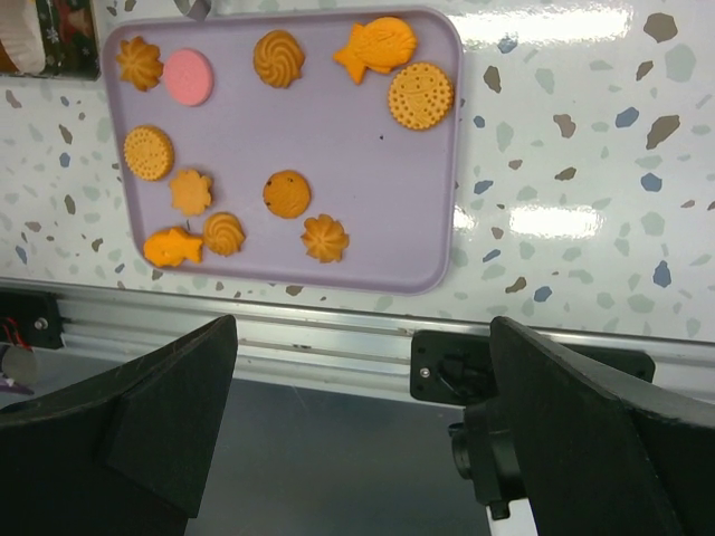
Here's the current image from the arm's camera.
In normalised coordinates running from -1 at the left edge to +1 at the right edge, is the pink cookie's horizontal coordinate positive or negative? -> Negative.
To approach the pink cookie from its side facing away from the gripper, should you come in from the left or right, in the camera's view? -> Left.
